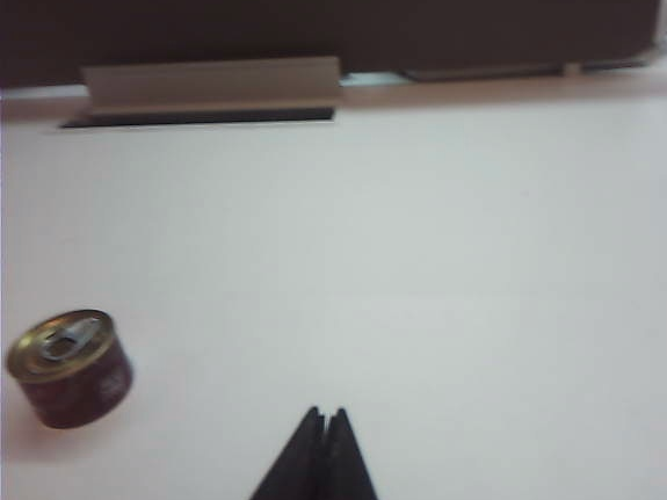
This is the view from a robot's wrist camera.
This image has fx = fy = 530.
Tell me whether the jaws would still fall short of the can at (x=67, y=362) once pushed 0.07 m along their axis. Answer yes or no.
Yes.
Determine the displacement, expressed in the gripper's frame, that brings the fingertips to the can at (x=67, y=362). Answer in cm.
left by 15, down by 12, forward by 13
